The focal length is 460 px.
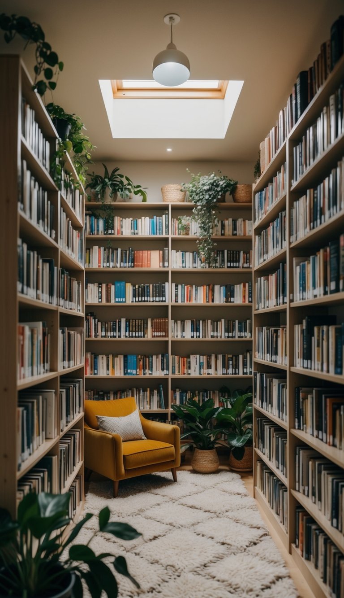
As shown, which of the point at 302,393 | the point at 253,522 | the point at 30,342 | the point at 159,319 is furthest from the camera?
the point at 159,319

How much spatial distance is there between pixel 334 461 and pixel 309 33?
95.0 inches

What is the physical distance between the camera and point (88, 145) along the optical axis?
3.39 m

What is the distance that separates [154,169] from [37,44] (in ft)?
9.51

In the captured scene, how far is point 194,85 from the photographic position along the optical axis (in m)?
4.36

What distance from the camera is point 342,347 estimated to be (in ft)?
6.64

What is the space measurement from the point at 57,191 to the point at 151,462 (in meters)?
2.39

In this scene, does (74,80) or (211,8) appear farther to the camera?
(74,80)

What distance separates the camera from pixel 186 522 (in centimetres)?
327

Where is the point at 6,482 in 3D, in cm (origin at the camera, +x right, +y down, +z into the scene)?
(-66, 72, 184)

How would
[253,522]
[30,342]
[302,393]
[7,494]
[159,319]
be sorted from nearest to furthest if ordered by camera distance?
[7,494] < [30,342] < [302,393] < [253,522] < [159,319]

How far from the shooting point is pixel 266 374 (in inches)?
140

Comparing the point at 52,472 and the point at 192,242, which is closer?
the point at 52,472

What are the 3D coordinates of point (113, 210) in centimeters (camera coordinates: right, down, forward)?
(-64, -97, 513)

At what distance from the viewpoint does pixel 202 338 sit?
487cm

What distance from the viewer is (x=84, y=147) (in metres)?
3.58

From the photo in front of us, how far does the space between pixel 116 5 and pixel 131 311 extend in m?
3.13

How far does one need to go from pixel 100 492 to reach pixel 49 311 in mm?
1958

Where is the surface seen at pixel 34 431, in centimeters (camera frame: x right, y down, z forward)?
(-67, 64, 225)

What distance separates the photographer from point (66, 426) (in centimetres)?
305

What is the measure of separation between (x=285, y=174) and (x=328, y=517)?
6.60ft

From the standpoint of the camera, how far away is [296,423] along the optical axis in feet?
9.07

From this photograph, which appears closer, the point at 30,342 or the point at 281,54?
the point at 30,342
